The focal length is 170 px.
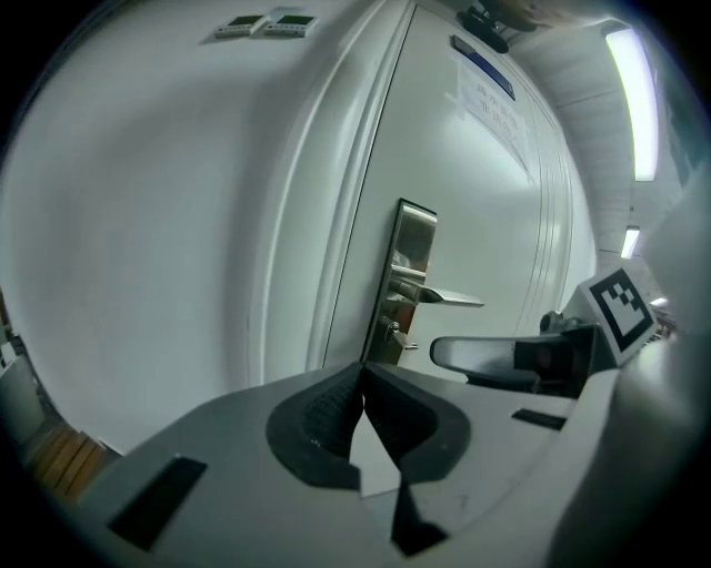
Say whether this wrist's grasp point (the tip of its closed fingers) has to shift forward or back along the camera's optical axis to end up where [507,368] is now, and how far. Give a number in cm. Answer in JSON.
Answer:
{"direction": "back", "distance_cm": 2.5}

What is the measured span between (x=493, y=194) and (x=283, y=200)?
40.3 cm

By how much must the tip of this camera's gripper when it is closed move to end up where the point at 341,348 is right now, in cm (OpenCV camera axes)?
(-3.5, 5.0, 13.7)

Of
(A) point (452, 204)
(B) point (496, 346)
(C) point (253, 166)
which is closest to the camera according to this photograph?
(B) point (496, 346)

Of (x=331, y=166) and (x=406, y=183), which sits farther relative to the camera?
(x=406, y=183)

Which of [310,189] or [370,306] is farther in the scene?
[370,306]

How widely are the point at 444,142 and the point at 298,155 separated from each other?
0.844 feet

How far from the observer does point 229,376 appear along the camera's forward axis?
0.194 meters

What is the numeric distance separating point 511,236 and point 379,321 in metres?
0.388

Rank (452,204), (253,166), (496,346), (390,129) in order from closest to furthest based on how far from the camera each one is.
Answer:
1. (496,346)
2. (253,166)
3. (390,129)
4. (452,204)

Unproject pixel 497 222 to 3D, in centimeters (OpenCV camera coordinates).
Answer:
(30.2, -13.1, 29.5)

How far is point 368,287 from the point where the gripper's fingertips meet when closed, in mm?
139

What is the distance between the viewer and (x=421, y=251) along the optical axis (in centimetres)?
24.1

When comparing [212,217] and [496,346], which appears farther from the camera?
[212,217]

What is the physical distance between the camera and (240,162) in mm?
157

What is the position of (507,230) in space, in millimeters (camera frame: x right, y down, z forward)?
(347, -122, 310)

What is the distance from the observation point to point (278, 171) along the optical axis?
15.8cm

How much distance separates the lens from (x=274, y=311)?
19.2cm

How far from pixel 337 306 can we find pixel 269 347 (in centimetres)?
10.8

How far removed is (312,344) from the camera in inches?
9.01

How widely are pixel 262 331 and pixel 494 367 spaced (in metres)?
0.237

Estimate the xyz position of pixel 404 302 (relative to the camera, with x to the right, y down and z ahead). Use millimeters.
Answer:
(69, 31, 247)

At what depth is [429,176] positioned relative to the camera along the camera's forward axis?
0.235m

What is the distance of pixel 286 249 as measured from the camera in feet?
0.599

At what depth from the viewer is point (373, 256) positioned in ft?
0.772

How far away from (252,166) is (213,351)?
0.255 m

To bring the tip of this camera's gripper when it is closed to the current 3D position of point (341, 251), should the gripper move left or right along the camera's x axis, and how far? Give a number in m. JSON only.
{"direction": "left", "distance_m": 0.031}
